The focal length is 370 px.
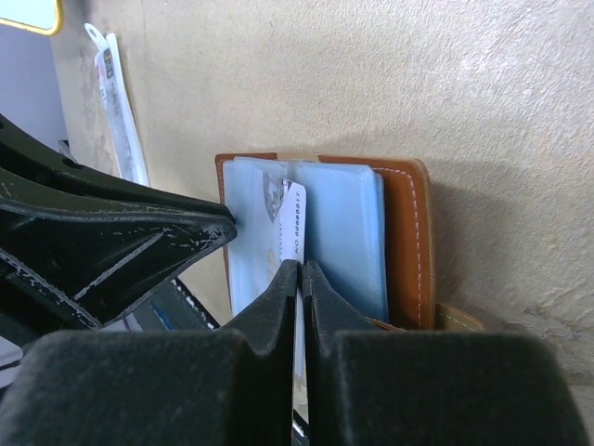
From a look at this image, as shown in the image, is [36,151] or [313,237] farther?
[36,151]

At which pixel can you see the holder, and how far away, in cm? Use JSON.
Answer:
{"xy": [407, 233], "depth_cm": 10.7}

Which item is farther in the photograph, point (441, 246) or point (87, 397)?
point (441, 246)

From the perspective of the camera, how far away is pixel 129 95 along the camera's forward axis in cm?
32.0

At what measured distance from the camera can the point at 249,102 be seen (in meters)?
0.187

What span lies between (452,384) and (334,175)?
3.75 inches

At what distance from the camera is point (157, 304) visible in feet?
1.252

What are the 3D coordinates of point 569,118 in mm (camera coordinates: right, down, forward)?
(65, -27, 87)

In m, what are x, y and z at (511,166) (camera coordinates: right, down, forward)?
(0.057, -0.017, 0.099)

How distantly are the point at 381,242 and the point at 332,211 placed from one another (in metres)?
0.022

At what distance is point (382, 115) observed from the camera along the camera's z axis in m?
0.128

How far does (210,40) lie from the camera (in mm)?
202

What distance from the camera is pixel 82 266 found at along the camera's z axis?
0.540ft

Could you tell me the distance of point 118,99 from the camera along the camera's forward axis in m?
0.327

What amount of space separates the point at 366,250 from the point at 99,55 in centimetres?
35.6

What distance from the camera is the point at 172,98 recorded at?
0.839 ft

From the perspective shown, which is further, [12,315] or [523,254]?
[12,315]

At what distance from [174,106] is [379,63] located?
6.98 inches
